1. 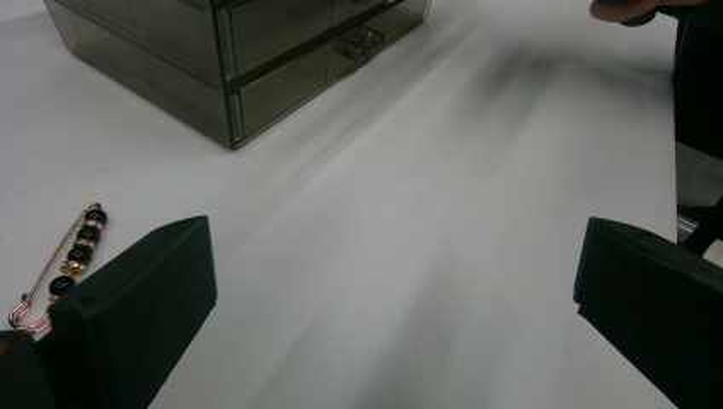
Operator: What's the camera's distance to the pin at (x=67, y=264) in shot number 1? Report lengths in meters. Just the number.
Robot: 0.133
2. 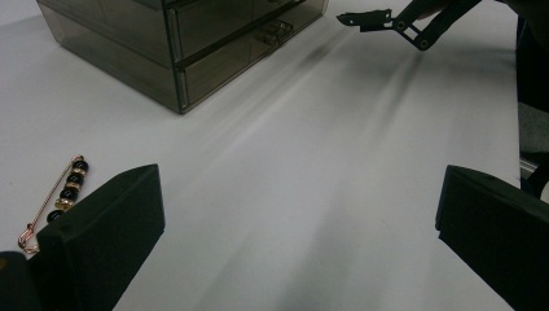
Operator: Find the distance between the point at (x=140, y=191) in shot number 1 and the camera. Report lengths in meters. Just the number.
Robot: 0.166
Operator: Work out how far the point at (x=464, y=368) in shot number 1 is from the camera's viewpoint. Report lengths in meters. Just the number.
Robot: 0.138
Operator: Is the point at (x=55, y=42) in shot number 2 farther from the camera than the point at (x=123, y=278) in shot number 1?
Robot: Yes
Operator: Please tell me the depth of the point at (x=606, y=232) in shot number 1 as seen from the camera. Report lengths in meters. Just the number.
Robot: 0.071
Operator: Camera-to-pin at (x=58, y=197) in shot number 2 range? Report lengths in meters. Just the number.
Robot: 0.137
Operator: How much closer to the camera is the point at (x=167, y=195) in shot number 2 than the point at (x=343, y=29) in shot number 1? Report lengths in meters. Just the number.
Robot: 0.067
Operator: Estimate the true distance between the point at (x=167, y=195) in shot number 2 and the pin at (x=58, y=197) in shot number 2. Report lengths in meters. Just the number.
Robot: 0.051
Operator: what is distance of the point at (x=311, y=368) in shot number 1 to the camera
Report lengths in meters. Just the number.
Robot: 0.130
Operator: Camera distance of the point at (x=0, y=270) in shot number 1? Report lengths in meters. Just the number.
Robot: 0.135
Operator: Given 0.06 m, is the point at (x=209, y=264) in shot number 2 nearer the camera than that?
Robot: No
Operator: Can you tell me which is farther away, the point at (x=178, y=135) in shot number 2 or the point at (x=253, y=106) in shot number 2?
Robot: point at (x=253, y=106) in shot number 2
